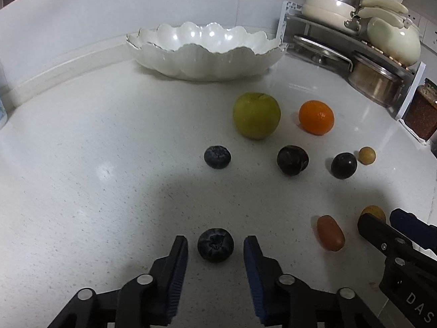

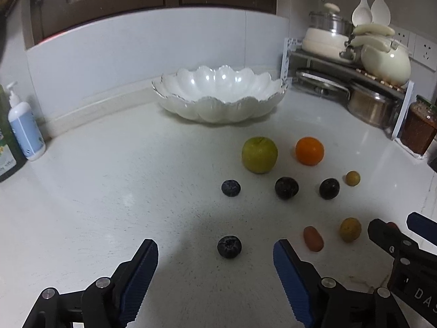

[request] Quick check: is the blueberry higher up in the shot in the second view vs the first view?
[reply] No.
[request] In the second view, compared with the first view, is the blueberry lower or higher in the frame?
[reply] Lower.
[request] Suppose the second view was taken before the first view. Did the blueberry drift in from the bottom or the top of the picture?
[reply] The bottom.
